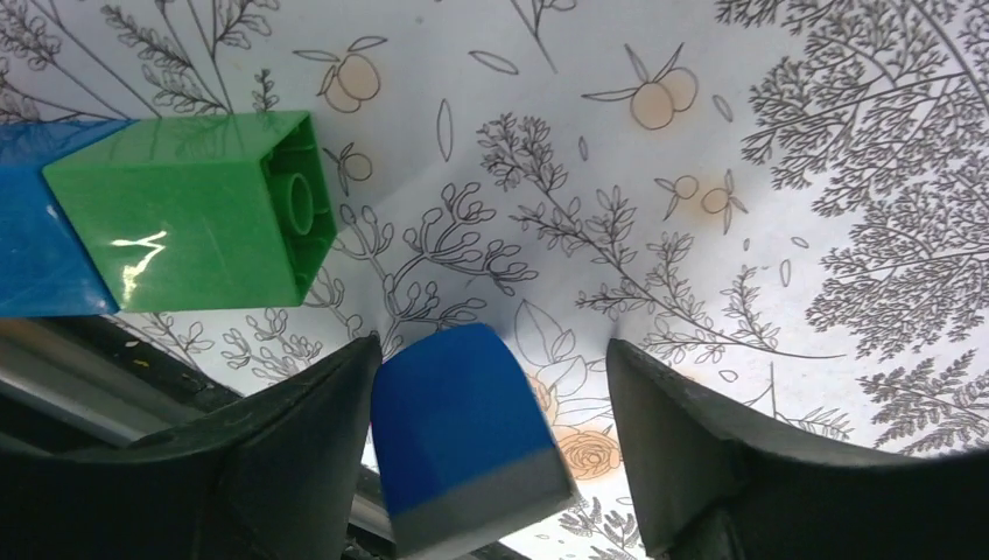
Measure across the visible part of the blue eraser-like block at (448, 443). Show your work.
Physical span ≈ 4.0 cm
Edges: (381, 474), (537, 404)
Span in pixels = √((537 - 381)² + (474 - 404)²) = 171 px
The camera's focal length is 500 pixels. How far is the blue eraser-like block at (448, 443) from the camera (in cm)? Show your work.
Distance from the camera = focal length × physical span / span in pixels = 500 × 4.0 / 171 = 11.7 cm
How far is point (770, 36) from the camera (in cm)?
10.5
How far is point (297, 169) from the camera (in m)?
0.111
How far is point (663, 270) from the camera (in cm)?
13.7
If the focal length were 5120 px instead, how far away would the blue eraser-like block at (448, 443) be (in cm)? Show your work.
Distance from the camera = focal length × physical span / span in pixels = 5120 × 4.0 / 171 = 119.8 cm
